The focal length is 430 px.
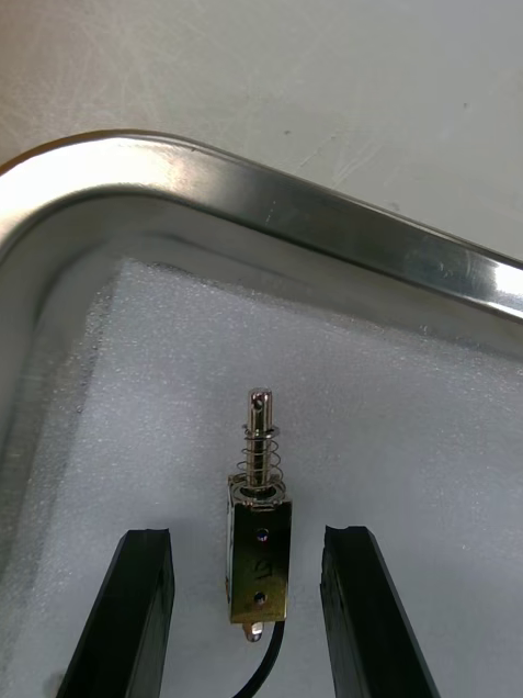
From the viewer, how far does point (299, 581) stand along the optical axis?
120 mm

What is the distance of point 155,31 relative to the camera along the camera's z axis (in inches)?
3.95

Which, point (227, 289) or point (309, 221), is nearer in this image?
point (309, 221)

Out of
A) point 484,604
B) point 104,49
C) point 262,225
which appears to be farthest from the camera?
point 484,604

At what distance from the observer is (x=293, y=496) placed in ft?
0.382

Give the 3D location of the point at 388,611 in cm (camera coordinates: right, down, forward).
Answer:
(2.3, 4.7, 7.8)

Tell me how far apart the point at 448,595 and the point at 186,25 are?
17.0 centimetres

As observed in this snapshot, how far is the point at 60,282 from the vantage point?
0.092 m

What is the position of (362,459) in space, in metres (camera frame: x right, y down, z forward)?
(0.027, 0.030, 0.119)

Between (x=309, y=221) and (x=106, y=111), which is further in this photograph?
(x=106, y=111)

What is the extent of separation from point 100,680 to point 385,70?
0.143 m

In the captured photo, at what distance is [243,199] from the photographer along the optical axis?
0.078 metres

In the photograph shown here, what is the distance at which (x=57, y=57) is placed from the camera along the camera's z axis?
0.321 ft

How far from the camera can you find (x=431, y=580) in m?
0.127

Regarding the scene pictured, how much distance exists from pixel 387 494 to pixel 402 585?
29mm

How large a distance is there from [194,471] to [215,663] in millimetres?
55

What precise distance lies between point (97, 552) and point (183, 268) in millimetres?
75

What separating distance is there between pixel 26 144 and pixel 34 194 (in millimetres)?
38

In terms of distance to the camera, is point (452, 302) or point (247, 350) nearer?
point (452, 302)

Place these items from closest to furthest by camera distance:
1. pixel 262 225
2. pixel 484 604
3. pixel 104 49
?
1. pixel 262 225
2. pixel 104 49
3. pixel 484 604

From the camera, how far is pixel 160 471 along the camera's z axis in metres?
0.110

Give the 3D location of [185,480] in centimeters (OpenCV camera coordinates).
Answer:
(-1.9, 3.4, 11.1)

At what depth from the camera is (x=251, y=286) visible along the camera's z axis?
0.351 feet
